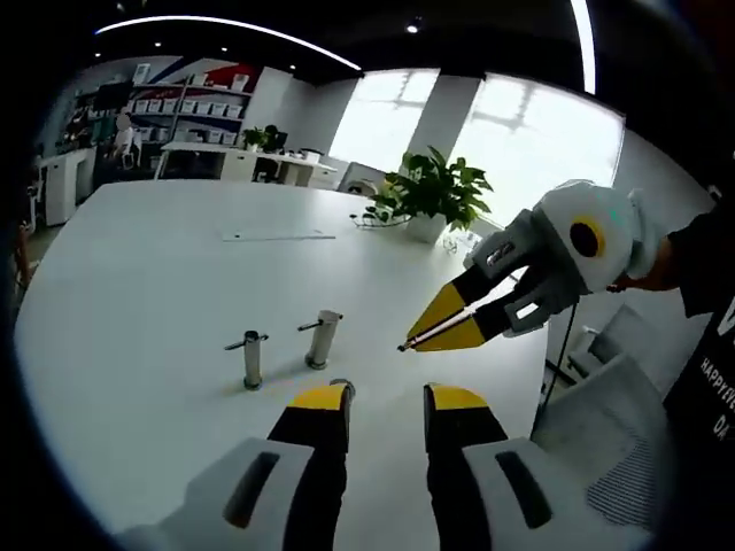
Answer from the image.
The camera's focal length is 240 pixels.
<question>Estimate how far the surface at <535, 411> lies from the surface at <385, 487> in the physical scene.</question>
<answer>10.6in</answer>
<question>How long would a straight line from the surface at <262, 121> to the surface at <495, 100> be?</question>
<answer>174.4in</answer>
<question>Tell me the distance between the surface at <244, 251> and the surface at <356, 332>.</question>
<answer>10.0in</answer>
